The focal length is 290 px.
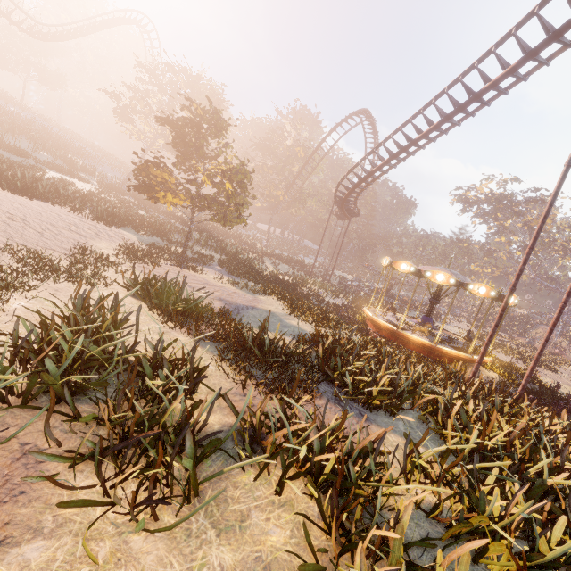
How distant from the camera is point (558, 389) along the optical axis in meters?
17.4

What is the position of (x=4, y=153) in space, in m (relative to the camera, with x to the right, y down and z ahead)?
(-19.84, -9.37, 20.19)

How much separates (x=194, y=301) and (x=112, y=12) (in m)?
44.4

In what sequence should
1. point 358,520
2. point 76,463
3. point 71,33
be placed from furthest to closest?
1. point 71,33
2. point 358,520
3. point 76,463

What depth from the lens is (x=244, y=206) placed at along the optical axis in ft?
46.0

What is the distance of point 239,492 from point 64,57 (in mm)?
75527

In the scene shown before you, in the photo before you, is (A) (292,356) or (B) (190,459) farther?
(A) (292,356)

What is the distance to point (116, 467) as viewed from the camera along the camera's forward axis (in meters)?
3.15

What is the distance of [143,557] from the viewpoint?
269cm

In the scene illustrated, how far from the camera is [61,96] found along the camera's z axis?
55688 millimetres

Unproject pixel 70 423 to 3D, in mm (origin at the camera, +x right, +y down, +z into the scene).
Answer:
(-2673, 1717, 3557)

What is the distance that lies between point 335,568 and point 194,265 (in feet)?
49.7

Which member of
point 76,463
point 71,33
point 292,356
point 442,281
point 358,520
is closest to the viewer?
point 76,463

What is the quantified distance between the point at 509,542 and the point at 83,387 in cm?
580

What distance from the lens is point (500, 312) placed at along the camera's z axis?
930cm

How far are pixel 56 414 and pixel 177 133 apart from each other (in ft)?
39.7

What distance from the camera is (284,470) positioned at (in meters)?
3.69

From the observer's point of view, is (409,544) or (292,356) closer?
(409,544)

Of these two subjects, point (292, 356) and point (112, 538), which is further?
point (292, 356)

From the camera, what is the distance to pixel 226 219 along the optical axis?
1425 centimetres

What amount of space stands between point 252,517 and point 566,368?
39.2 metres

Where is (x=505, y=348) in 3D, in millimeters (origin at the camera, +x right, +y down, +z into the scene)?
(22760, 6510, 29547)

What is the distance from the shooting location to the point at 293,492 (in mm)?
3879
